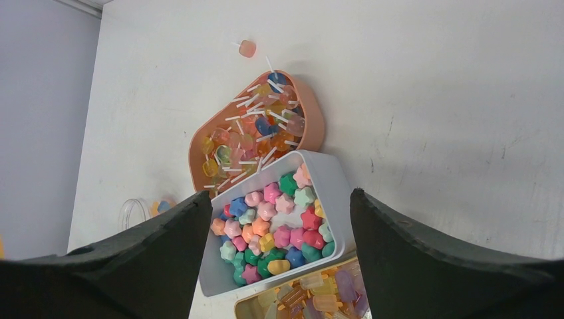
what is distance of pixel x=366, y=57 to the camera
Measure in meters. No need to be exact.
0.29 meters
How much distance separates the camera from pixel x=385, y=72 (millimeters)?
272 millimeters
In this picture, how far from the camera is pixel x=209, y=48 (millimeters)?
448 millimeters
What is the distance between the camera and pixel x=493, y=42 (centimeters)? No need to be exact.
22 centimeters
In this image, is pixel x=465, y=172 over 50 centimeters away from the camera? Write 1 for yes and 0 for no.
0
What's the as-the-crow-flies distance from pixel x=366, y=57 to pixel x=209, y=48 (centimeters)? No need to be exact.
27 centimeters
